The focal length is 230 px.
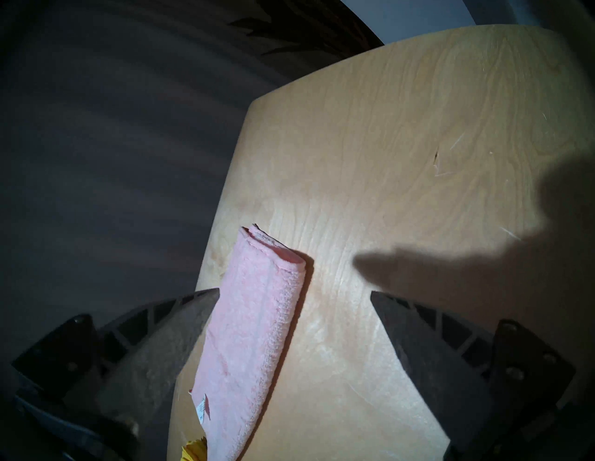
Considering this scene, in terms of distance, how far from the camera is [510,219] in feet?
0.34

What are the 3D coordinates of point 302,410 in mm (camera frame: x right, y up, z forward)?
(7, -166, 187)

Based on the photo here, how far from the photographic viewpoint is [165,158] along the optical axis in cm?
81.8

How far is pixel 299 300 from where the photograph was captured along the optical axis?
0.22m

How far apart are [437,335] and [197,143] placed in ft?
3.21

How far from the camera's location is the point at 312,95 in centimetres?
28.5

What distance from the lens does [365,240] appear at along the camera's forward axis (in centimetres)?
17.8

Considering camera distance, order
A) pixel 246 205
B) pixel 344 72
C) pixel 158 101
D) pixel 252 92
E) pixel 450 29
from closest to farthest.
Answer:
pixel 450 29
pixel 344 72
pixel 246 205
pixel 158 101
pixel 252 92

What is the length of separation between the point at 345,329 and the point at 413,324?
0.352ft

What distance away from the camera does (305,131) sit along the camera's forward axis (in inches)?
10.93

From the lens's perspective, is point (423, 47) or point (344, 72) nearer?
point (423, 47)

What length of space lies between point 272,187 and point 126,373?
0.917ft

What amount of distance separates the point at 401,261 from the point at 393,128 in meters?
0.11

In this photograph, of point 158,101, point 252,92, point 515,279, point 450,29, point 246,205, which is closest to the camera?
point 515,279

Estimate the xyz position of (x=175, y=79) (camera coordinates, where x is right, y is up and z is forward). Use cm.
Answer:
(-44.2, 55.5, 75.0)

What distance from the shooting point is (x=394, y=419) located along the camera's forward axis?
0.412ft

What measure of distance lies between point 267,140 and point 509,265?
1.121 ft

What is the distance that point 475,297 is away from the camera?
11.1 cm

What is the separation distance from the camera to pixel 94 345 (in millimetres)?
49

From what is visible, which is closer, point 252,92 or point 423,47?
point 423,47

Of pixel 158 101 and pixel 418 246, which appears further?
pixel 158 101

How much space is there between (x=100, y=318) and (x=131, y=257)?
1.065 feet

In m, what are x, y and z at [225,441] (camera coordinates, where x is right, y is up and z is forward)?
(-0.100, -0.309, 0.273)
